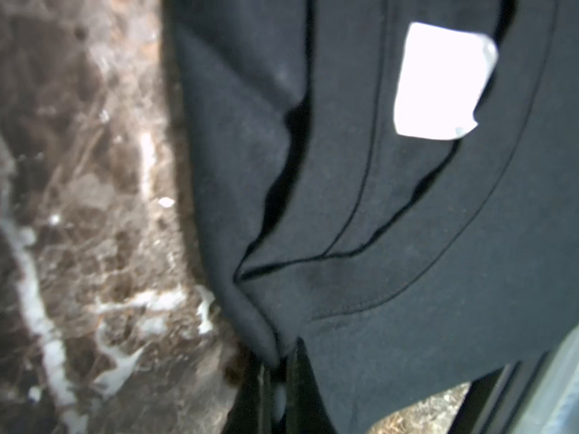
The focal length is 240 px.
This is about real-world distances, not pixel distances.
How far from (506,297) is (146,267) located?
0.178 m

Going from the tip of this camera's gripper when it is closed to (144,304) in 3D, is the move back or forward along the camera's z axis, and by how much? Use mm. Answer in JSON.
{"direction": "back", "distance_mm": 18}

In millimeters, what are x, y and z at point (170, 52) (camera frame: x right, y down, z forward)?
(-32, -41, 63)

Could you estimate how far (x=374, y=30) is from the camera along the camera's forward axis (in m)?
0.073

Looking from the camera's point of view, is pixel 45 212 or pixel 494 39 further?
pixel 494 39

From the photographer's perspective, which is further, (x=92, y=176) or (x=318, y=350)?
(x=318, y=350)

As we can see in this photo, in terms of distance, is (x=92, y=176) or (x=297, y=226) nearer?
(x=92, y=176)

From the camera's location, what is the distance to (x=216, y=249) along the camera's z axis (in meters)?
0.077

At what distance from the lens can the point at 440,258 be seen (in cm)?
11.5

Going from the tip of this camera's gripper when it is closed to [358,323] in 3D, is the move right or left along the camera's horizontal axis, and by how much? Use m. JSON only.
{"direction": "right", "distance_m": 0.033}

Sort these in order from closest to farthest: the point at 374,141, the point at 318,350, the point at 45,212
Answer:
the point at 45,212
the point at 374,141
the point at 318,350

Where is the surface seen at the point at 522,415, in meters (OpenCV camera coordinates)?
(0.179, 0.144, 0.197)

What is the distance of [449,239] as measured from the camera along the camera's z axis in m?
0.113

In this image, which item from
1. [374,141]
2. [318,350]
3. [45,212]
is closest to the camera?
[45,212]

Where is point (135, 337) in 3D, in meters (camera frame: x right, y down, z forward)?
(-0.051, 0.037, 0.080)

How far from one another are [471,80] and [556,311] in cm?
15.2

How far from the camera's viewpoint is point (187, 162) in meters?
0.071

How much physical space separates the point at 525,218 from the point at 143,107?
0.565 ft

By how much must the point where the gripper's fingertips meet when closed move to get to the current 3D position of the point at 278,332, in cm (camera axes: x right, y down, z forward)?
(-0.1, -1.0, -0.8)

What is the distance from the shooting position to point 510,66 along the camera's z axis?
96 mm

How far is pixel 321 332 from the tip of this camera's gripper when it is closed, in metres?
0.018

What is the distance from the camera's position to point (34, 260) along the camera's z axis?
0.213 feet

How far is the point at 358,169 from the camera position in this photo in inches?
3.36

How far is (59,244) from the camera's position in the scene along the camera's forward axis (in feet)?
0.216

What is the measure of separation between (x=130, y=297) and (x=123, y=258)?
13mm

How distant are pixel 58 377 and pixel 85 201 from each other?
0.182ft

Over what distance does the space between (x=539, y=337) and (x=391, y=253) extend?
14.4 centimetres
